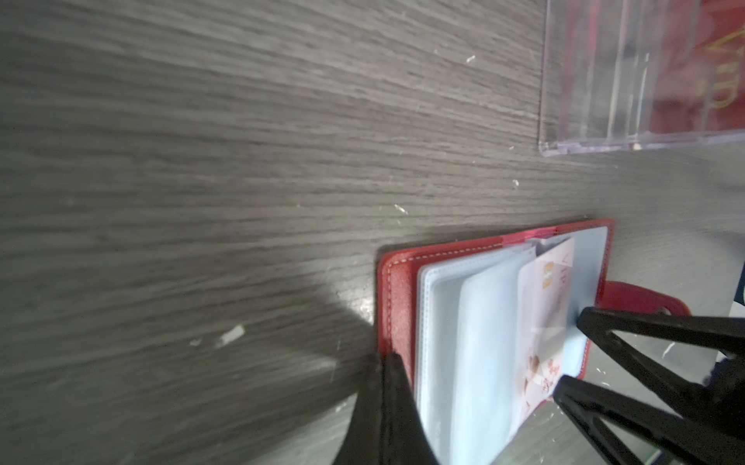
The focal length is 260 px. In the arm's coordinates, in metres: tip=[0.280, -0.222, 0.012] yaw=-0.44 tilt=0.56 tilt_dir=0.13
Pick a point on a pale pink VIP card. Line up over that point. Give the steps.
Pale pink VIP card: pixel (551, 290)
Where the gripper would land: (371, 368)
Gap right in the picture: about 0.100 m
Gap up in the picture: about 0.011 m
Picture right, in the arm's axes = (cos(yaw), sin(yaw)) = (cos(-0.44), sin(-0.44)) = (0.905, -0.426)
Picture up, in the arm's axes = (-sin(yaw), cos(yaw)) = (0.426, 0.905)
Move = gap right * picture right + gap up * picture up = 0.100 * (0.905, -0.426) + 0.011 * (0.426, 0.905) = (0.095, -0.033) m
Target = tip + move = (0.280, -0.222) + (0.095, -0.033) = (0.375, -0.255) m
Length of the move = sqrt(0.095^2 + (-0.033)^2) = 0.101 m
Lined up already (within 0.02 m)? 0.101 >= 0.02, so no
